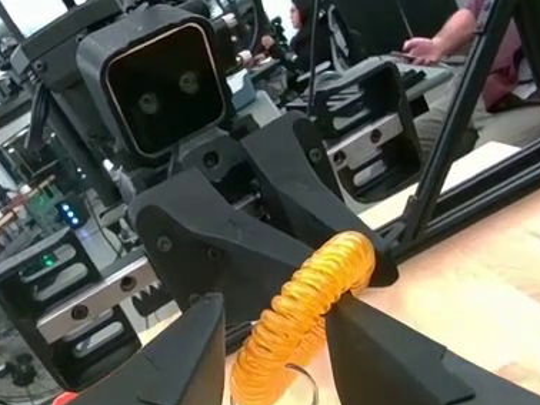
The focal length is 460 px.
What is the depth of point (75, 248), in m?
0.179
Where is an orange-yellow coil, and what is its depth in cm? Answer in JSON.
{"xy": [286, 341], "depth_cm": 10.3}
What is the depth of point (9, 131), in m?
4.903
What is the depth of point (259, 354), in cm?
10.5
